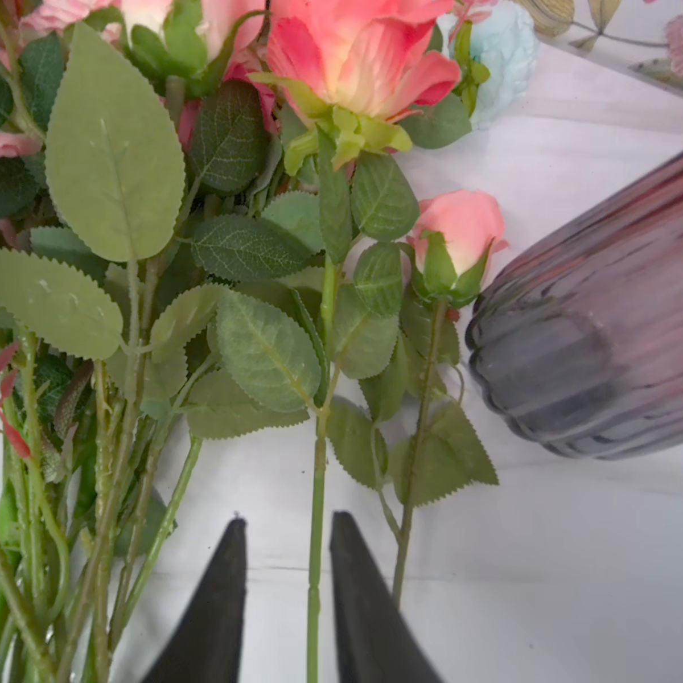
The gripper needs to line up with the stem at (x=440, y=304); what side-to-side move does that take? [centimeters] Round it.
8 centimeters right

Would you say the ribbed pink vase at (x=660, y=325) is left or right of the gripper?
right

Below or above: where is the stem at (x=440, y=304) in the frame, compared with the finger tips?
above

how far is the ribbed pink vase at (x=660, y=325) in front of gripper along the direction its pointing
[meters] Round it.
0.05 meters

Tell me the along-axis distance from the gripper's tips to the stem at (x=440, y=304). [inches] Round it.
5 inches

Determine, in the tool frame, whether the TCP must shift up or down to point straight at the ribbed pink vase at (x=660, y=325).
up

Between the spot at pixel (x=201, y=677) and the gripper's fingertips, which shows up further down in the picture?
the spot at pixel (x=201, y=677)

